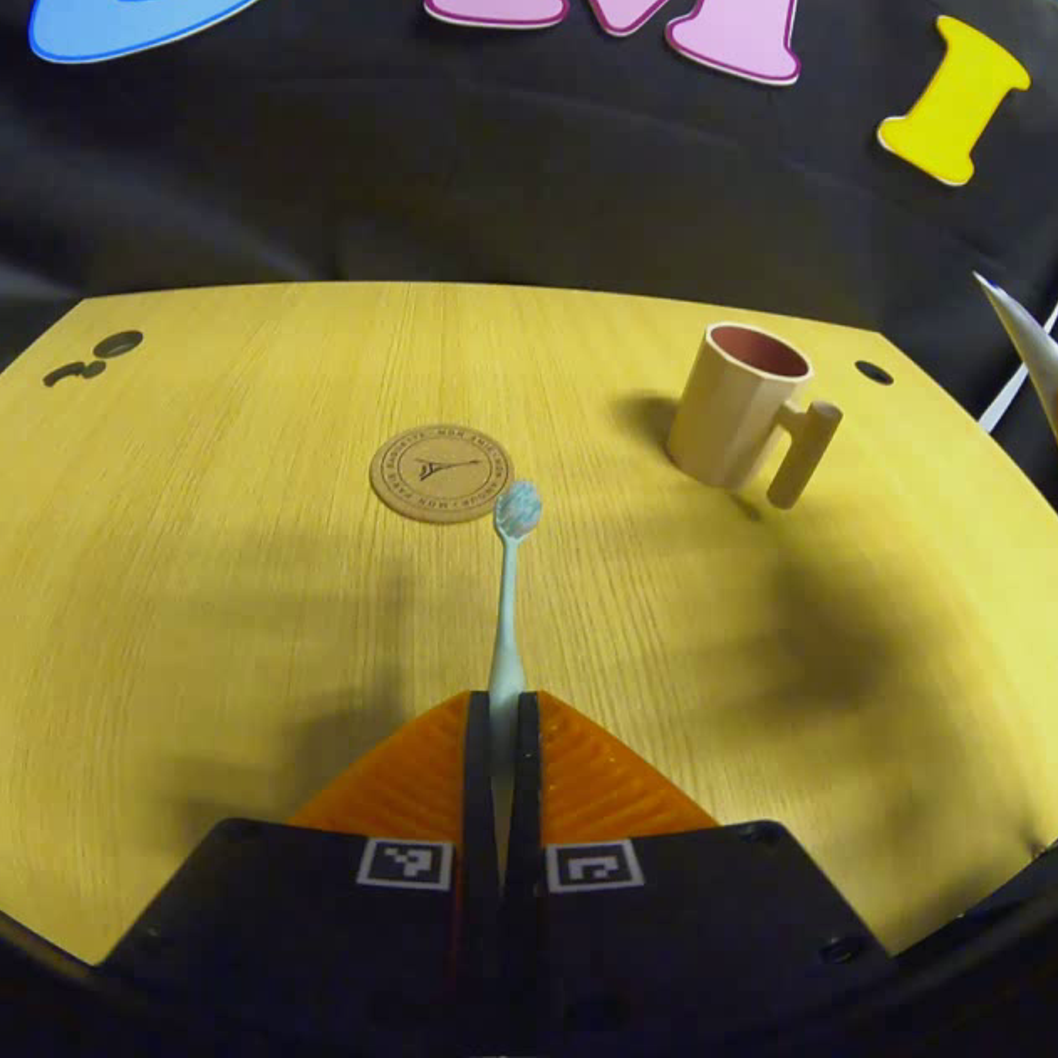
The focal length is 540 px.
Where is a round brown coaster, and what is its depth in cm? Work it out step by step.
Pixel: (438, 468)
Edges: (371, 473), (510, 473)
Size in pixels = 510 − 371 = 139 px
True size ≈ 8.5 cm
Depth = focal length × true size ÷ size in pixels = 540 × 8.5 ÷ 139 = 33.0 cm
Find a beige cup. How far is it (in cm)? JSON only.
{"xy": [721, 398], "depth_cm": 30.0}
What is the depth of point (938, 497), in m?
0.36
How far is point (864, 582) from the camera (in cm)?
28.6
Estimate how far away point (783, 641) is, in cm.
24.6
